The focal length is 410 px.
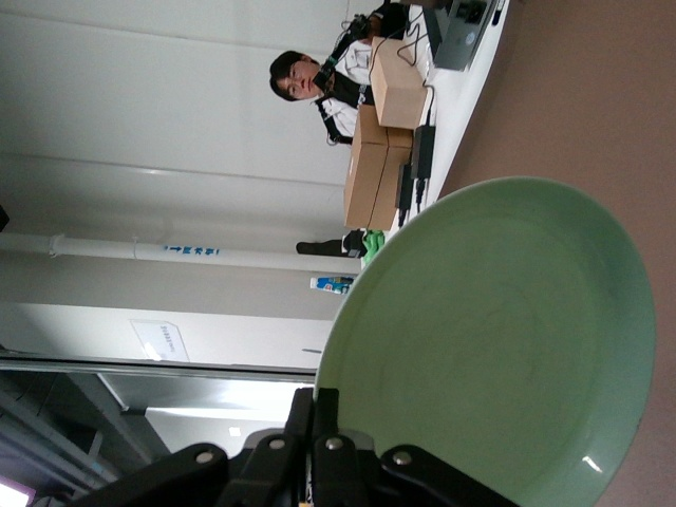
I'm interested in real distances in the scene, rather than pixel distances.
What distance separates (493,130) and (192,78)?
218.9cm

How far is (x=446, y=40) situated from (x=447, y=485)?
67.0 cm

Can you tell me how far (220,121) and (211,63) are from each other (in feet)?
1.084

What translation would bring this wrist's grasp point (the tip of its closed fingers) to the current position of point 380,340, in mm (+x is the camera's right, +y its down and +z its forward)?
(26, -29, 1)

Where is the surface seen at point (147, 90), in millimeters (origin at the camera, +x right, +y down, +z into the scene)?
(-1104, -955, 2312)

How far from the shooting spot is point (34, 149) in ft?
8.295

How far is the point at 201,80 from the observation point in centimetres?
228.5

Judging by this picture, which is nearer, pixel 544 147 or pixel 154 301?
pixel 544 147

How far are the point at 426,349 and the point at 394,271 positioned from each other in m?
0.039

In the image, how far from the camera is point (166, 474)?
0.102 metres

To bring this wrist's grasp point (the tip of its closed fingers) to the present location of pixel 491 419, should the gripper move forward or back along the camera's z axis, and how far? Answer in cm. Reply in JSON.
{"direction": "forward", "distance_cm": 2.3}

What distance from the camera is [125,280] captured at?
9.126 feet

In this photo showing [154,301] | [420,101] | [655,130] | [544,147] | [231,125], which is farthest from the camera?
[154,301]

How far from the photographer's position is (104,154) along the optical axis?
8.414 feet

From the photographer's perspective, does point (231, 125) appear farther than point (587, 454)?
Yes

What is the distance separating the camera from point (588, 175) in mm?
343

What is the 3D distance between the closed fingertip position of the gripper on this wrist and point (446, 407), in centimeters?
6.0

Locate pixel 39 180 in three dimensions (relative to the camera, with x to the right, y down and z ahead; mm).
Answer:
(-1983, -513, 2666)

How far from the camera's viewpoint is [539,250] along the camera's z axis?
0.558ft

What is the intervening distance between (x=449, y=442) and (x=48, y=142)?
307.3 centimetres

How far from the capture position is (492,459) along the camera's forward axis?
7.44 inches

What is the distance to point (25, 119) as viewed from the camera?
2408mm

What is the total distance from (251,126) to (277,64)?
2.182 ft

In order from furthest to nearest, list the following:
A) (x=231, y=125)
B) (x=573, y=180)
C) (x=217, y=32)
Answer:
(x=231, y=125) > (x=217, y=32) > (x=573, y=180)

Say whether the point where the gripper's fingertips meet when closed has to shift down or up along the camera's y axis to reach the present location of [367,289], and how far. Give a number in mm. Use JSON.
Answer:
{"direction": "up", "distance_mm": 50}

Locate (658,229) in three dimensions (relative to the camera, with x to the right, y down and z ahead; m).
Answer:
(0.213, -0.019, 0.272)

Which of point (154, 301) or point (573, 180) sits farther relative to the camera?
point (154, 301)
